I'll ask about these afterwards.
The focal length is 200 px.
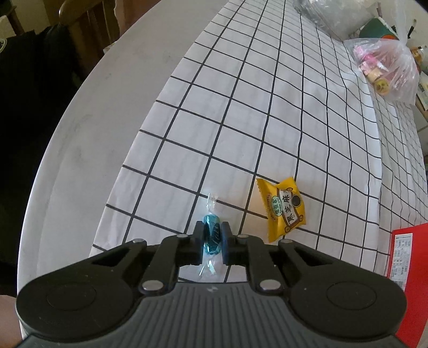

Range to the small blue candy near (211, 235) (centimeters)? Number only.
13.9
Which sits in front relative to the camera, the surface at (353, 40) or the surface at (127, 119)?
surface at (127, 119)
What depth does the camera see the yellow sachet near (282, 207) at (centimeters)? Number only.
16.6
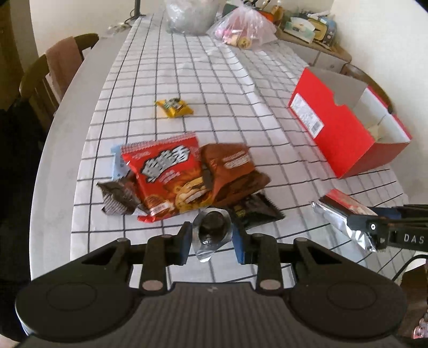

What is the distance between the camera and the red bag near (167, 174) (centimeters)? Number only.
22.4
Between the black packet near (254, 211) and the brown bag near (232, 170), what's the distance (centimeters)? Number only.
5.2
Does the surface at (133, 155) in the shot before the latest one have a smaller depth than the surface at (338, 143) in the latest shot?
Yep.
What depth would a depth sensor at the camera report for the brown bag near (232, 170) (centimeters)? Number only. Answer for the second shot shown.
21.9
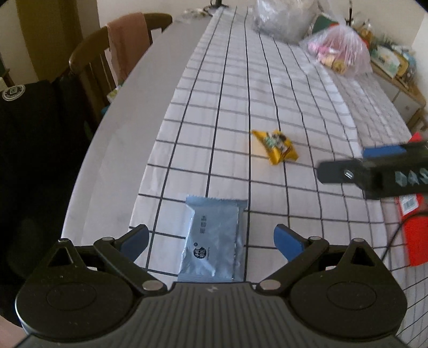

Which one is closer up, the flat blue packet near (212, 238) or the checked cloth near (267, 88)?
flat blue packet
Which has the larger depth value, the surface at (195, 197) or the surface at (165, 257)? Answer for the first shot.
surface at (195, 197)
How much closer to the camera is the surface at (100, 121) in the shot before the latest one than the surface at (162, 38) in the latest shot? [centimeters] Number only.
12.0
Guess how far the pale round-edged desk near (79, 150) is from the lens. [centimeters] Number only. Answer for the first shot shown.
16.2
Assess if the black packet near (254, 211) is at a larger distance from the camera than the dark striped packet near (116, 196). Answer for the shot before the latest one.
Yep.
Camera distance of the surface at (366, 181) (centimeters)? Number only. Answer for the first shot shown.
23.2
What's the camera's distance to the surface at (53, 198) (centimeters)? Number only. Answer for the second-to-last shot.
21.3
